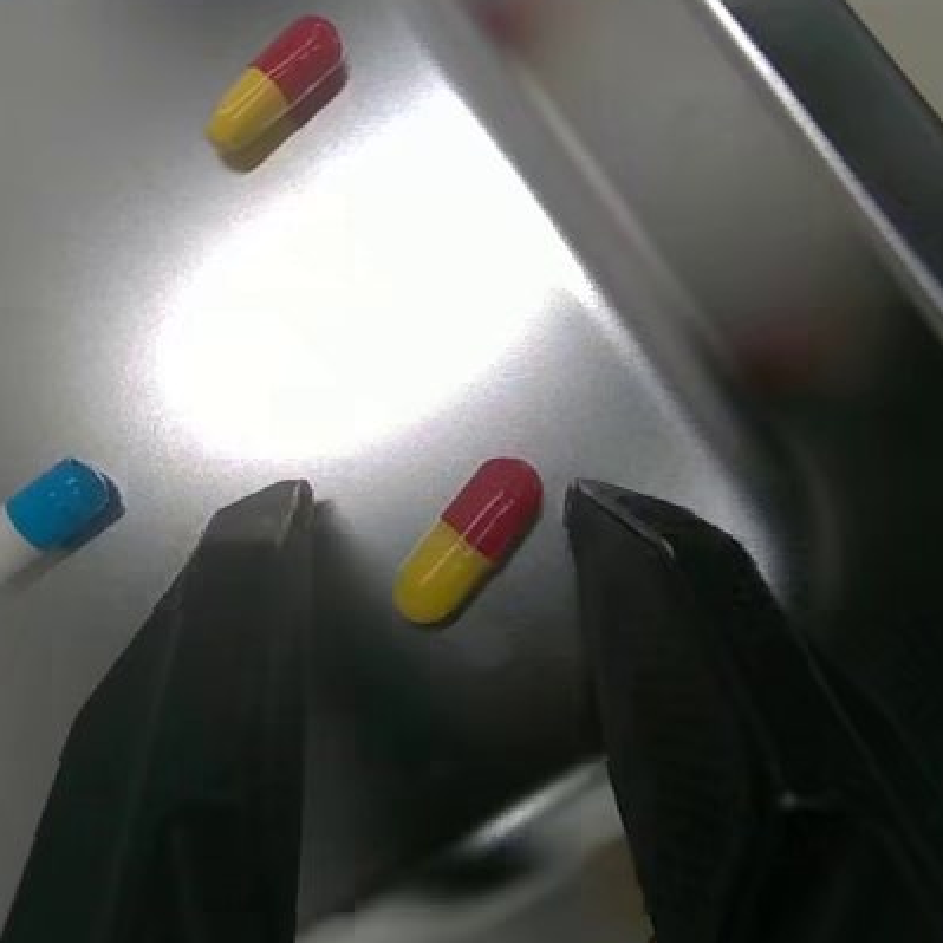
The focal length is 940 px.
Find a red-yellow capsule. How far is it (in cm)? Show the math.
Location: (492, 509)
Opposite edges: (405, 616), (531, 465)
Size in the image = √((531 − 405)² + (616 − 465)²) = 197 px
Actual size ≈ 2.2 cm
Distance from the camera = focal length × actual size ÷ size in the image = 940 × 2.2 ÷ 197 = 10.5 cm
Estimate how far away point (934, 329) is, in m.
0.081
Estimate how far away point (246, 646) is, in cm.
7.0
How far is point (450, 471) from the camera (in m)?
0.107
